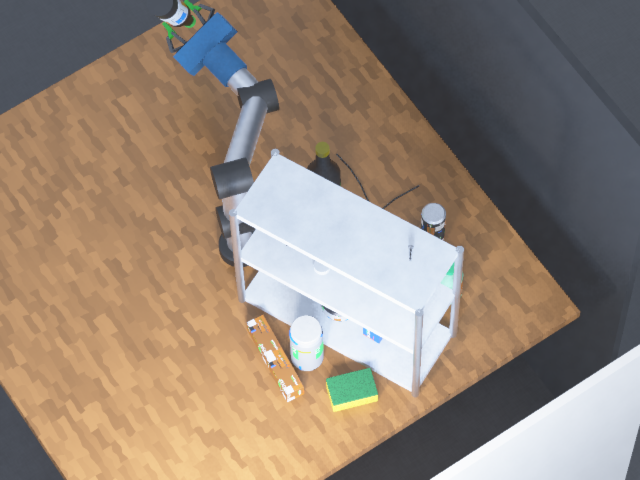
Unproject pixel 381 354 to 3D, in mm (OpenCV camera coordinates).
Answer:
(134, 249, 5291)

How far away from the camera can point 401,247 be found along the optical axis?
496.1cm

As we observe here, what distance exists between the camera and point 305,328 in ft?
16.983

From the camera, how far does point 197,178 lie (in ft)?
18.081

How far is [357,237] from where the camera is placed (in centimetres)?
497.3

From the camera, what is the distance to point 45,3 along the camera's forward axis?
22.400 ft

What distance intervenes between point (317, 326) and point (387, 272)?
305 mm

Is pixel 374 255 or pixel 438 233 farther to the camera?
pixel 438 233

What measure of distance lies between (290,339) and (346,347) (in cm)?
16.2

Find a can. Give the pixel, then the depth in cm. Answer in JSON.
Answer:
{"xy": [434, 220], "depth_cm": 530.3}

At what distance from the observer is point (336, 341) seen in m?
5.307

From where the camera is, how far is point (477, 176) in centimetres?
586.7

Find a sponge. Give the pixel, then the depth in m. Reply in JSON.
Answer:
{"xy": [351, 389], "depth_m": 5.231}

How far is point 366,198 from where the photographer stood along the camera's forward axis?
5.477 meters

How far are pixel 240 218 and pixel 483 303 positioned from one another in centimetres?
65.8

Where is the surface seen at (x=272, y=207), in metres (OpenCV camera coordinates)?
(-0.098, -0.067, 5.007)

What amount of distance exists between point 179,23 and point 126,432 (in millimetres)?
911

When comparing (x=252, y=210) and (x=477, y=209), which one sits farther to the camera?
(x=477, y=209)
